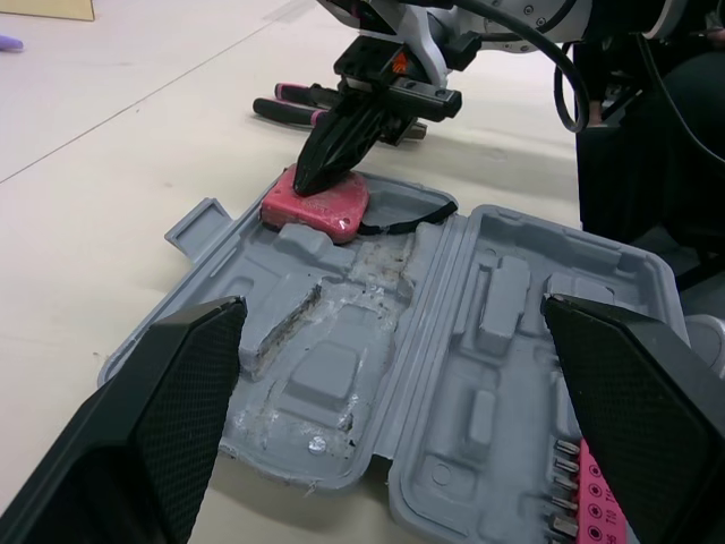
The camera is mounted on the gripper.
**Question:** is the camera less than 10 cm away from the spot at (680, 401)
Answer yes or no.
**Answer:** Yes.

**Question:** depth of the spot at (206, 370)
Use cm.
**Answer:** 7.9 cm.

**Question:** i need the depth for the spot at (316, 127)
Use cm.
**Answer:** 28.1 cm.

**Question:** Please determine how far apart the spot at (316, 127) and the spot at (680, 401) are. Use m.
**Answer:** 0.255 m.

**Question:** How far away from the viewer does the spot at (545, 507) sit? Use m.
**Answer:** 0.169 m.

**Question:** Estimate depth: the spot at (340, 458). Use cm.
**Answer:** 18.3 cm.

